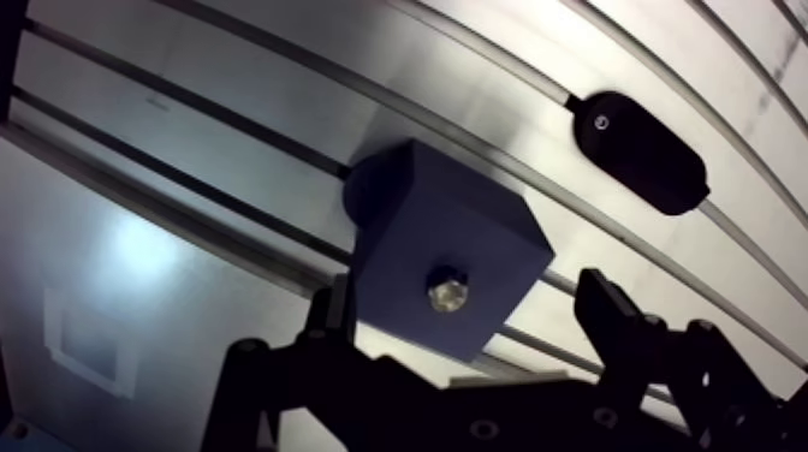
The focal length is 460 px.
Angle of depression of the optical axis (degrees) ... 64
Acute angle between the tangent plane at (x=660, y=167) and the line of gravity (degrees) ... 84
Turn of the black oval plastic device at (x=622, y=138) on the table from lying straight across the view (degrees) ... 28
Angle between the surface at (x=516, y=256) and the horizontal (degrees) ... 2
